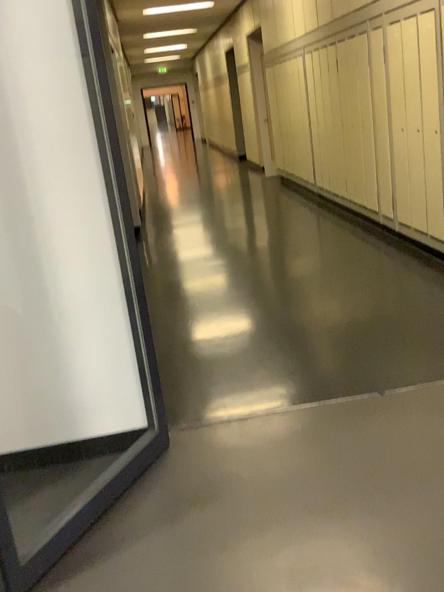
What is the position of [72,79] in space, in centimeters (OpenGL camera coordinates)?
(-55, 80, -240)

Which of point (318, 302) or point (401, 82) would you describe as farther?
point (401, 82)

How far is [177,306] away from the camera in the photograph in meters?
4.78

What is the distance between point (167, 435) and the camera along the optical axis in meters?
2.92

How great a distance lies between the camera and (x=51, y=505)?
2.38 meters

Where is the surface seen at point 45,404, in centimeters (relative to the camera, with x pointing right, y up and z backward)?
(-74, -45, -275)

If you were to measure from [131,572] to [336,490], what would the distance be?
2.53ft

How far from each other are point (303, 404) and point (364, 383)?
0.35 metres

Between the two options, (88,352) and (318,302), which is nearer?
(88,352)

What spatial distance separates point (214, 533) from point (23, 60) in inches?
71.1

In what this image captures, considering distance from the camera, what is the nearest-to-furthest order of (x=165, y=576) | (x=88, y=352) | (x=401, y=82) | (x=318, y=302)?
(x=165, y=576), (x=88, y=352), (x=318, y=302), (x=401, y=82)

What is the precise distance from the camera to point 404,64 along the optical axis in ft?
15.3

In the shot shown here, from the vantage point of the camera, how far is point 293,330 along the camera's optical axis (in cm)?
399

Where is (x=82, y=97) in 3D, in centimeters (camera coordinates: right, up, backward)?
(-52, 74, -241)

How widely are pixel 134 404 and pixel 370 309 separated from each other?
191 centimetres

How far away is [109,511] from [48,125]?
4.77ft

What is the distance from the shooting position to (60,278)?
8.56 ft

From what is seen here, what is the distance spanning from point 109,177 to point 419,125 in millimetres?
2961

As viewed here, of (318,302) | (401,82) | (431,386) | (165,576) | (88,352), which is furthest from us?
(401,82)

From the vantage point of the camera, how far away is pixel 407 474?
240 cm

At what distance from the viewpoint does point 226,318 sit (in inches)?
174

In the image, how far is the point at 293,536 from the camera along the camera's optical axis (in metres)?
2.15

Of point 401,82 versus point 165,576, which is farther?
point 401,82
